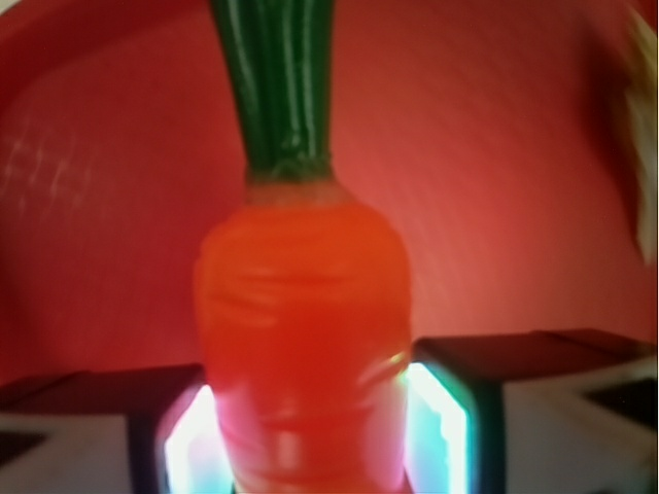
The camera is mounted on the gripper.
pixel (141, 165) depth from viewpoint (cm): 10.0
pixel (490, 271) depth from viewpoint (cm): 12.1
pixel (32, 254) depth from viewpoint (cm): 10.0
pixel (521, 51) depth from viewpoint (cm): 10.9
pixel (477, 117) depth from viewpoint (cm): 11.2
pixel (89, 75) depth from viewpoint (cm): 9.4
